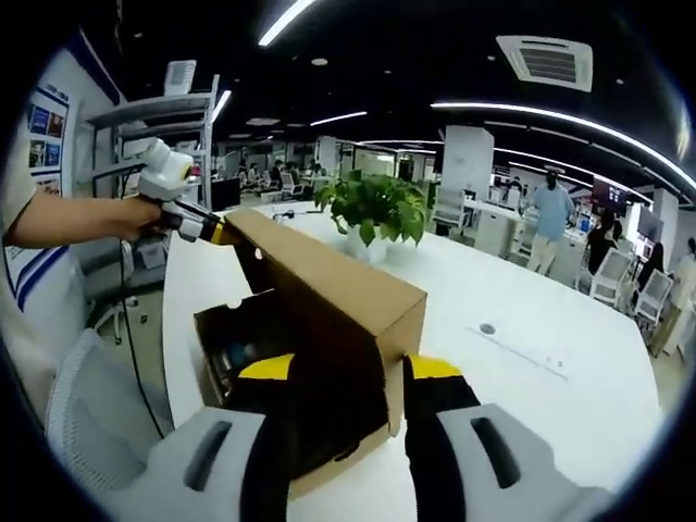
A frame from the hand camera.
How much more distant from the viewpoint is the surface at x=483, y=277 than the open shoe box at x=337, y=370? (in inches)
Roughly 16.3 inches
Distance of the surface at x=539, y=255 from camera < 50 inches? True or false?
False
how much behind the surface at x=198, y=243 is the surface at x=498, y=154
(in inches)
Roughly 154.6 inches
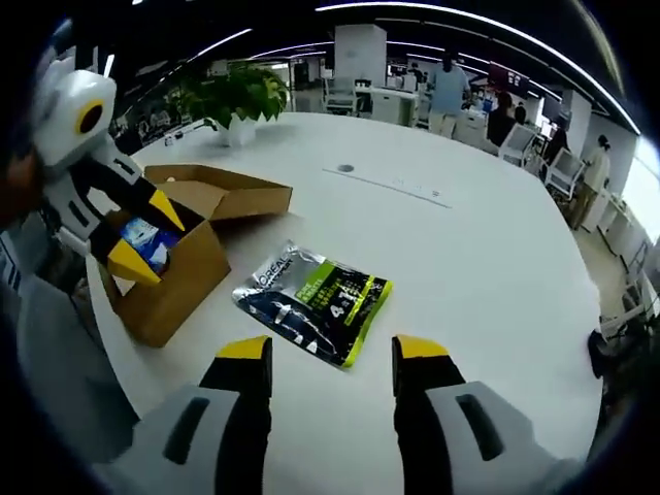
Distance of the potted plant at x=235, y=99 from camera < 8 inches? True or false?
False
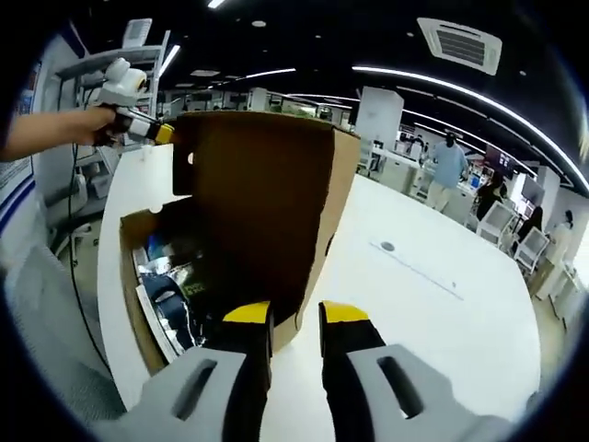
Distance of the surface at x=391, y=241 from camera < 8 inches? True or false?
False
